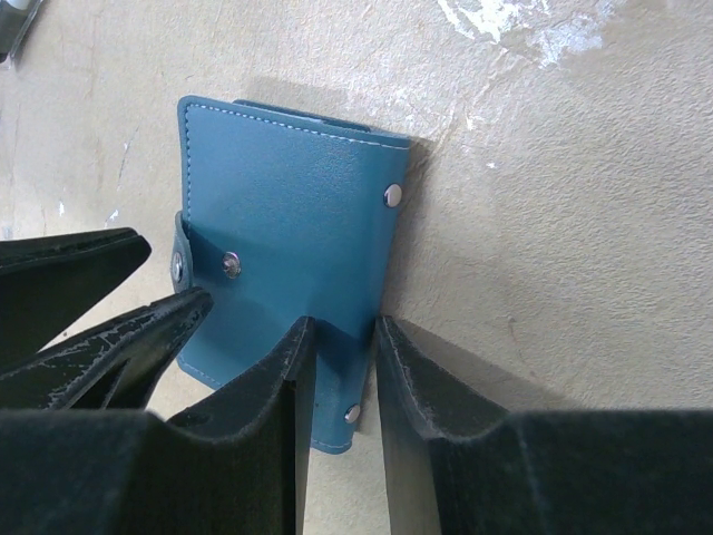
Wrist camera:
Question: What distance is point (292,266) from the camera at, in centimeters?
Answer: ~15.0 centimeters

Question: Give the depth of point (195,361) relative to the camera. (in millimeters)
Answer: ~188 millimeters

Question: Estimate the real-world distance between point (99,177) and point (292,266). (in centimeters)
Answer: ~14.1 centimeters

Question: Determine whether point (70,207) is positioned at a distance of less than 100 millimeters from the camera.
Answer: No

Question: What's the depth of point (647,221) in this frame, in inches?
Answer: ~4.2 inches

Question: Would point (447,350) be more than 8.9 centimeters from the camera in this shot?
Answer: Yes

